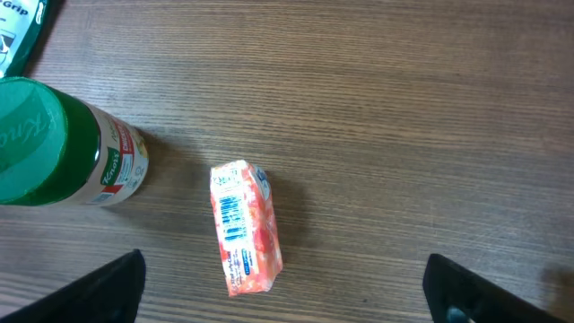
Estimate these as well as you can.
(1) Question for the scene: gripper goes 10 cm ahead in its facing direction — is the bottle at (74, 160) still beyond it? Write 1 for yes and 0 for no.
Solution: 0
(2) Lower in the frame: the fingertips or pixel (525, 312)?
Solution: Pixel (525, 312).
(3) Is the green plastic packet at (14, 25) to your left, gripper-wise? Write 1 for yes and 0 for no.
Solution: 1
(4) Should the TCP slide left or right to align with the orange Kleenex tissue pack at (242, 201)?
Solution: Left.
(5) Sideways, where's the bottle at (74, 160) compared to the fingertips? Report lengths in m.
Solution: Left: 0.109 m.
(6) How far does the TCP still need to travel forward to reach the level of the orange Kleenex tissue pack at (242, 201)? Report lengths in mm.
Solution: 67 mm.
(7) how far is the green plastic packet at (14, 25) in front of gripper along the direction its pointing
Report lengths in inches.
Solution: 7.3 in.
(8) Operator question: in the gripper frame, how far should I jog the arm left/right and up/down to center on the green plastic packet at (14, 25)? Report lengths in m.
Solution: Left: 0.219 m; up: 0.074 m.
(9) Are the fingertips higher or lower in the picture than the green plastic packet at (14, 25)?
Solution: Lower.
